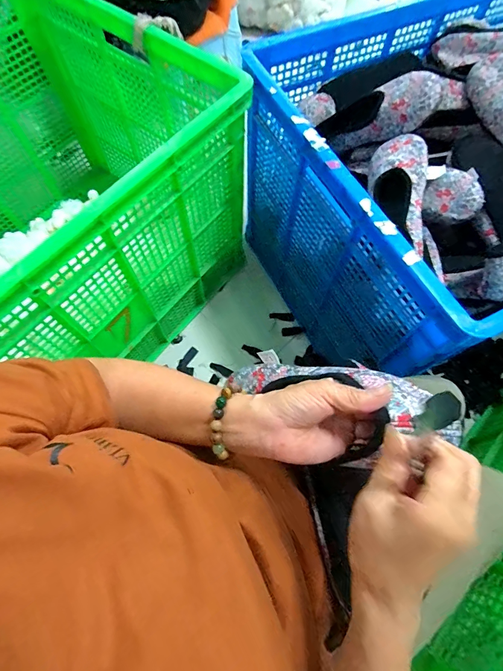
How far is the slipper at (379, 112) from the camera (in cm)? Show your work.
Opposite edges: (322, 137), (441, 78)
True span parallel to the image plane ≈ 25.1 cm
Apparent span = sqrt((441 - 322)^2 + (137 - 78)^2) = 133 px
Focal length ≈ 350 px
Distance from the camera = focal length * true span / apparent span = 350 * 25.1 / 133 = 66.1 cm
